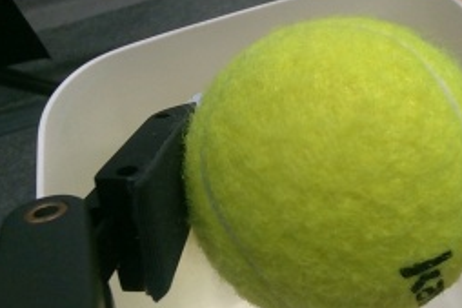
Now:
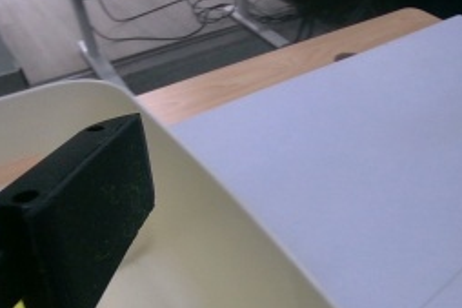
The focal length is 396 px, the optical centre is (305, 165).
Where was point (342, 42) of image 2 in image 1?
out of view
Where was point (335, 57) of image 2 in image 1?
out of view
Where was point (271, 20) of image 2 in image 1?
out of view
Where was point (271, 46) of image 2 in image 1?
out of view
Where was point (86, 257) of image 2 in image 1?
on the gripper
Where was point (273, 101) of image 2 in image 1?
out of view
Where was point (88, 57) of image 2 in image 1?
out of view
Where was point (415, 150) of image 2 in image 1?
out of view
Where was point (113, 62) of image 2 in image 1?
out of view
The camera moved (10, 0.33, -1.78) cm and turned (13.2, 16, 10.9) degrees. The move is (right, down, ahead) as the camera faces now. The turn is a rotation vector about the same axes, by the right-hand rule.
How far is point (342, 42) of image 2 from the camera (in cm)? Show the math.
Same point in image 1: out of view, so can't triangulate
Depth ≈ 63.0 cm
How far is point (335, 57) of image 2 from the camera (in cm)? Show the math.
Same point in image 1: out of view, so can't triangulate
Depth ≈ 59.6 cm
